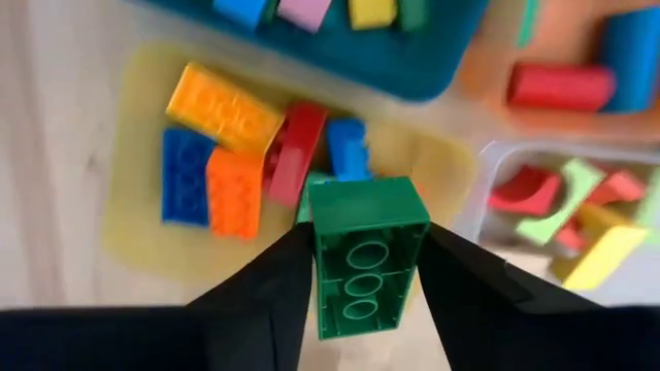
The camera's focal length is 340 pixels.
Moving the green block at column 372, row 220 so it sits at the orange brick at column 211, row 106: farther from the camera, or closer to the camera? farther
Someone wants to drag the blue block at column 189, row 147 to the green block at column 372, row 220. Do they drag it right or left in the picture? right
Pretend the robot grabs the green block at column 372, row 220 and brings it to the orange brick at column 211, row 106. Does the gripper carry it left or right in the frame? left
